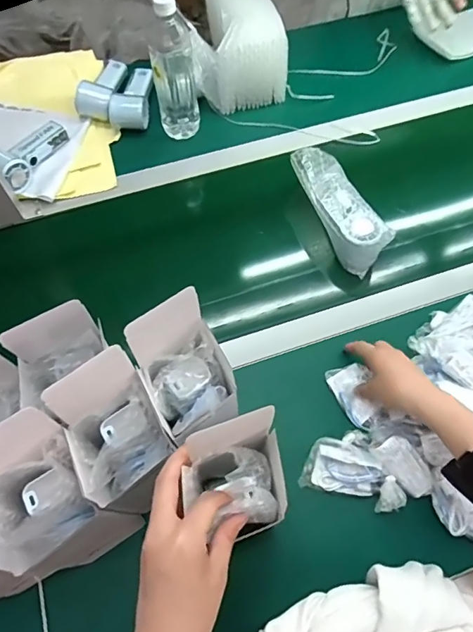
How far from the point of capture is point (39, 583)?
0.49 m

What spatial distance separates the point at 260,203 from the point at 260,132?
19.7 centimetres

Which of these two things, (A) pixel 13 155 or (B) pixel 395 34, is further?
(B) pixel 395 34

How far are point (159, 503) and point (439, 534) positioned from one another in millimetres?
341

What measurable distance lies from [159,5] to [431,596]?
0.76m

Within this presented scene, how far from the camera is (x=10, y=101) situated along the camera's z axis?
82.2 centimetres

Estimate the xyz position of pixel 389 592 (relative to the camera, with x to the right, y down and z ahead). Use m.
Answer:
(0.123, 0.223, 0.372)

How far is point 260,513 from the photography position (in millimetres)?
382

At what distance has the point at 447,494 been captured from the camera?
0.51 metres

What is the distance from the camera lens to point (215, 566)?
0.33 m

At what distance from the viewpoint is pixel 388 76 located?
0.90 meters

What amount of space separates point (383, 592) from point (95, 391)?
28.4 centimetres

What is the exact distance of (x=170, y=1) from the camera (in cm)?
62.0

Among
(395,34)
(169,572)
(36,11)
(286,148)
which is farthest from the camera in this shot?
(36,11)

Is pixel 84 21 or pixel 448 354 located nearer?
pixel 448 354

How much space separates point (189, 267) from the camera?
3.504 feet

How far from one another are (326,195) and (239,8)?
0.38 metres

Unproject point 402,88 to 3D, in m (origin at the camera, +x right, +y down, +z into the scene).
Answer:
(0.335, -0.457, 0.901)

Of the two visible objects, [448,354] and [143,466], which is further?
[448,354]

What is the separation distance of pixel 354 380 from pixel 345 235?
0.20m

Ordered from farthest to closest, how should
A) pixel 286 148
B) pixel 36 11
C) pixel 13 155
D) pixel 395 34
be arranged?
pixel 36 11 > pixel 395 34 > pixel 286 148 > pixel 13 155

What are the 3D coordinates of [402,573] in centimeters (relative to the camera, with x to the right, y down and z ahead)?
(14.1, 21.8, 39.1)

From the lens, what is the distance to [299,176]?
68.4 centimetres
